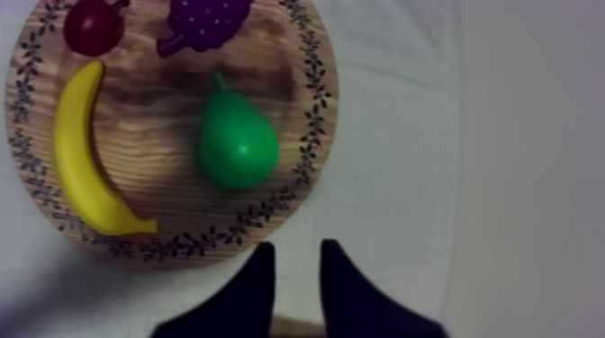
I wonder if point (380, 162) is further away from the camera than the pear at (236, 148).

yep

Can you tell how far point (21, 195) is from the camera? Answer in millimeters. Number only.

218

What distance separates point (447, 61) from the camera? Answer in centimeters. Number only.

39.4

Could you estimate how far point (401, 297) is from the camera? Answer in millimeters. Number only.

398

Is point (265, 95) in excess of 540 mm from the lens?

nope

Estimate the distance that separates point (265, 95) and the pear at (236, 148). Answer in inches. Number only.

3.1

